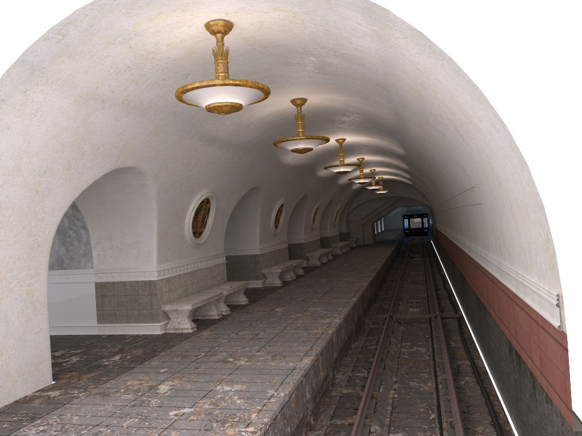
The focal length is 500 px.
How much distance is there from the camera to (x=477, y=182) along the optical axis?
6.43 m

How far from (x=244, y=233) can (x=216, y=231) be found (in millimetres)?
3277

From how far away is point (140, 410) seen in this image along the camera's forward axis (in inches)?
207

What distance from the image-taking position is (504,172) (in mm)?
4470

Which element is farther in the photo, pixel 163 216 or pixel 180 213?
pixel 180 213

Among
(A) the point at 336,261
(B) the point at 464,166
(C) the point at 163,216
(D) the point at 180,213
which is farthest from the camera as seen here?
(A) the point at 336,261

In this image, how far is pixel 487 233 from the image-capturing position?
704cm

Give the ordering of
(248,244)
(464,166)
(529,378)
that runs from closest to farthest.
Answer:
(529,378) → (464,166) → (248,244)

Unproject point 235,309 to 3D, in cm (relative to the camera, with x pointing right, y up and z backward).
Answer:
(-124, -203, -1124)

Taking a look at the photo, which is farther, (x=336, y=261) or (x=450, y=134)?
(x=336, y=261)

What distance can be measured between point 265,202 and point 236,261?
2.00 meters

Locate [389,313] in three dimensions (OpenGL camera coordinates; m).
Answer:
(2.70, -2.60, -13.79)

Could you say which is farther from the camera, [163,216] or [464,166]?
[163,216]

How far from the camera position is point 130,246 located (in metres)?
9.20

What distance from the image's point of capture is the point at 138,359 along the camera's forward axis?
738cm

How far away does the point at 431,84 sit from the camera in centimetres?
486

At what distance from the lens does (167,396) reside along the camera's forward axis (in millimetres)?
5640

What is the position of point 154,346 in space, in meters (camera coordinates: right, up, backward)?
(-2.21, -2.07, -8.15)

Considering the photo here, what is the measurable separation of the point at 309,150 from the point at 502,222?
13.3 feet

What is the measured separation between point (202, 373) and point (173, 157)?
12.2 ft

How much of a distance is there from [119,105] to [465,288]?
1018cm

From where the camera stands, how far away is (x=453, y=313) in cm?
1434

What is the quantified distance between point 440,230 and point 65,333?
1820cm
